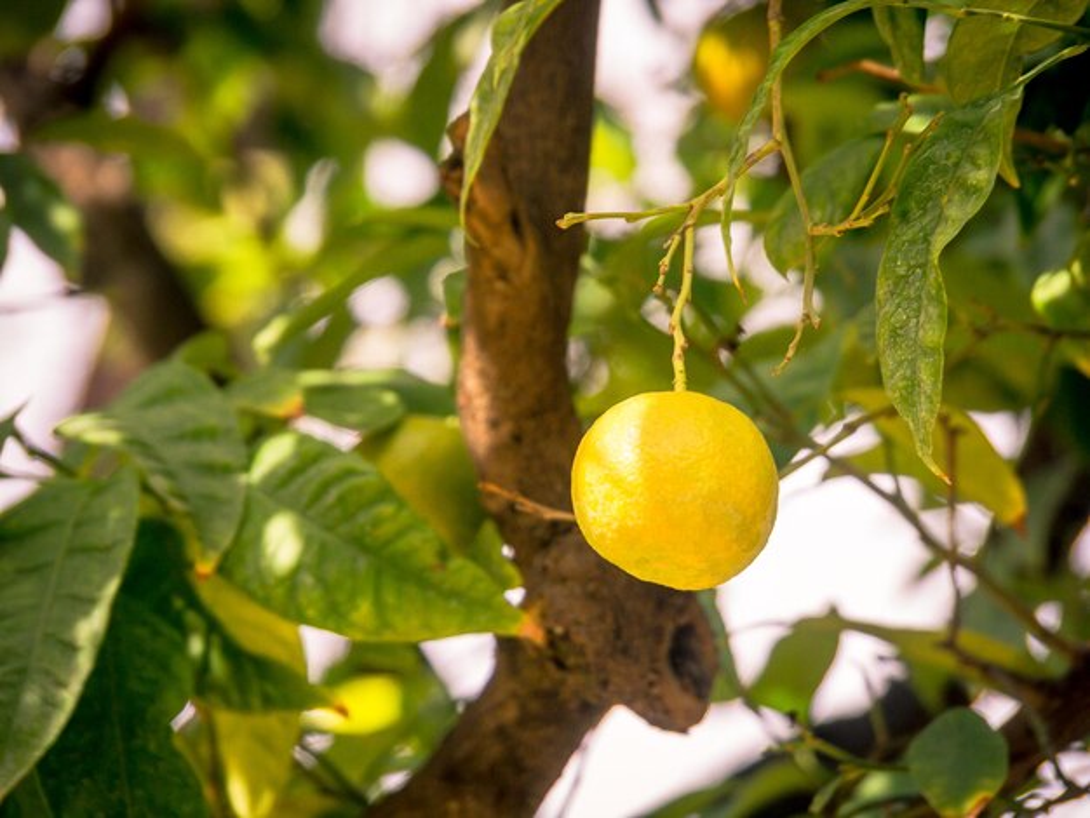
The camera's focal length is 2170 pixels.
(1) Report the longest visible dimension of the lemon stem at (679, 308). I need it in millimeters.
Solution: 52 mm
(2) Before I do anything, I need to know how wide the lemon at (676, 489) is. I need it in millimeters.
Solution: 64 mm
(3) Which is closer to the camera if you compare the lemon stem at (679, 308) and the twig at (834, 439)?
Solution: the lemon stem
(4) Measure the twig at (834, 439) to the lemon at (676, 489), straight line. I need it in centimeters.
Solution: 15.0 cm
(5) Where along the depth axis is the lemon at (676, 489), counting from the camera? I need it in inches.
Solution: 26.2 in
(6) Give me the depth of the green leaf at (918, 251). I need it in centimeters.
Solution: 65.1 cm
